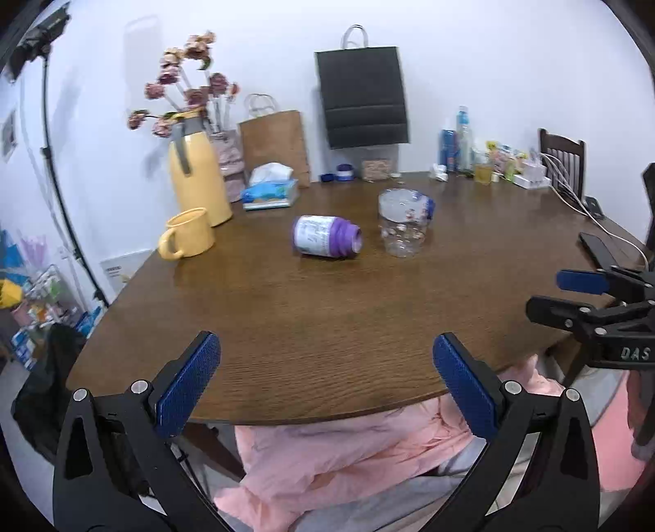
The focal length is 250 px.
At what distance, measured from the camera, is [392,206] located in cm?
33.6

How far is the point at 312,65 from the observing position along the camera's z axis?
2.113ft

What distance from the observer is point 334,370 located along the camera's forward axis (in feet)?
0.73

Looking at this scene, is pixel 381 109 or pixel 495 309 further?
pixel 381 109

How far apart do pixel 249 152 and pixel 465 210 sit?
0.67 metres

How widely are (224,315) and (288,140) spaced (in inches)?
24.37

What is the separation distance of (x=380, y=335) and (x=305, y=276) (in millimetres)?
152

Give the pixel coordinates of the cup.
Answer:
(403, 227)

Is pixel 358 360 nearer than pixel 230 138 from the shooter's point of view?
Yes

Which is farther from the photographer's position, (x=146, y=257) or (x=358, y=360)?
(x=146, y=257)

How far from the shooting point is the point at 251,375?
22.6 centimetres

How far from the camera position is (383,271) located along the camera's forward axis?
1.159 ft

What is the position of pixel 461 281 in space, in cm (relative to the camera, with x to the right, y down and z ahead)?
(18.5, 2.8, 30.8)

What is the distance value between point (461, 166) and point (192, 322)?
38.16 inches

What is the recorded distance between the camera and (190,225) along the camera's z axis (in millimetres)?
444

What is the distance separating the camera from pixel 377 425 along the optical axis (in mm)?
201

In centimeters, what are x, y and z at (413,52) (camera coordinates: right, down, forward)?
(30.8, -73.5, 62.2)

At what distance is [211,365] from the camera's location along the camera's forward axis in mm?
97
